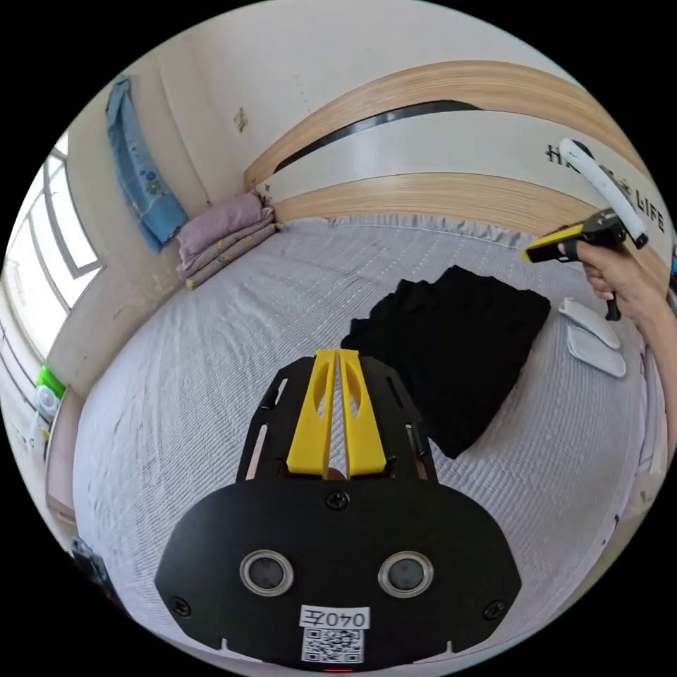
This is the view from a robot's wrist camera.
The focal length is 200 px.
What's the depth to the spot at pixel (x=344, y=175)? Use cm. Roughly is fine. 69 centimetres.
What's the depth to the spot at pixel (x=288, y=278)? Use cm. Roughly is fine. 70 centimetres.
What's the depth to the spot at pixel (x=182, y=441)? Use cm. Roughly is fine. 36 centimetres.
What's the depth to the spot at pixel (x=237, y=269)? Use cm. Roughly is fine. 102 centimetres.
What's the depth to the spot at pixel (x=407, y=276)? Use cm. Roughly is fine. 49 centimetres.
What's the depth to the spot at pixel (x=278, y=181)? Use cm. Roughly is fine. 98 centimetres.
Would the spot at pixel (x=482, y=291) be more than 90 centimetres from the camera in this shot? (Y/N) N.
